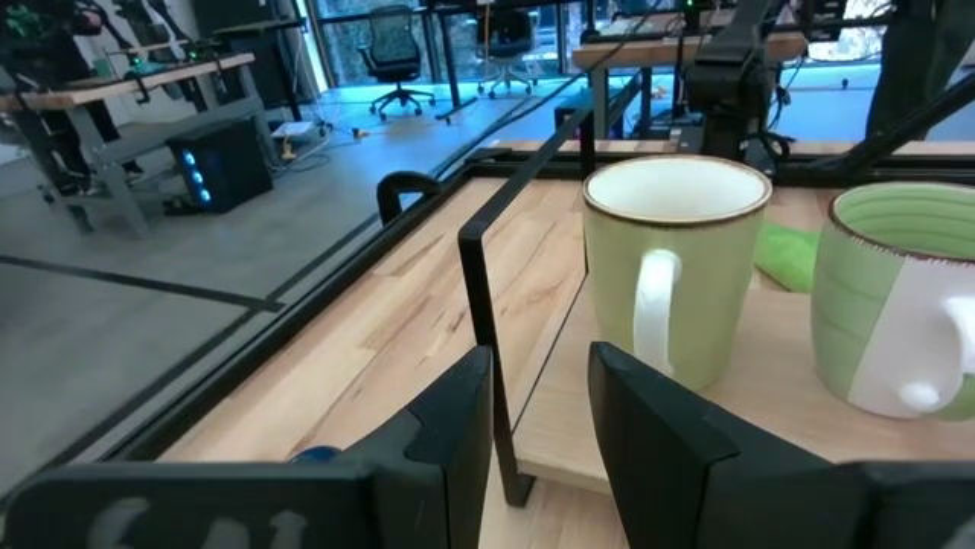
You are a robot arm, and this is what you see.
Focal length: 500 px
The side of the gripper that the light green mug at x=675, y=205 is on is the right.
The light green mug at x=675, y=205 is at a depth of 280 mm.
